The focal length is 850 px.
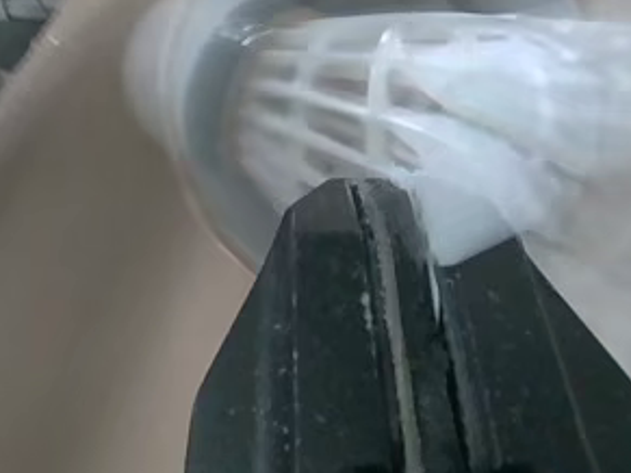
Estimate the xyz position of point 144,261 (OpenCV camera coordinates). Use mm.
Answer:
(-51, 7, 255)

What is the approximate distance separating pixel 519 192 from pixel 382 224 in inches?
0.91

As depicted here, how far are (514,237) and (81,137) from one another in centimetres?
23.6

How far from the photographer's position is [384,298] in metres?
0.069

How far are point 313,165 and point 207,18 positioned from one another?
27 millimetres

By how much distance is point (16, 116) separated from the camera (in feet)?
0.976

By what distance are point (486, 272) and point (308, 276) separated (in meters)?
0.015

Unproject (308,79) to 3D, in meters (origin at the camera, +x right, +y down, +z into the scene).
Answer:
(-0.001, -0.021, 0.114)

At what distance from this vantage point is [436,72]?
0.098m

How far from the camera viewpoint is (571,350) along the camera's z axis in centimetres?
6.7

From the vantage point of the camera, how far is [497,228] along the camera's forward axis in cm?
7.8

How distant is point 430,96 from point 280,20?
34 mm

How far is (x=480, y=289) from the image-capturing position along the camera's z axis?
0.071 meters

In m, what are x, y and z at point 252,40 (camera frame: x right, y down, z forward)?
(-0.009, -0.029, 0.121)

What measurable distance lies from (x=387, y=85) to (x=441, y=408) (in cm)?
4.9

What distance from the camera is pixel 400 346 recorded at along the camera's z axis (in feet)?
0.215

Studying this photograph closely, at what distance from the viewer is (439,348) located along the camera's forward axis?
67 millimetres

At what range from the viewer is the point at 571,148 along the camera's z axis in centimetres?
9.8
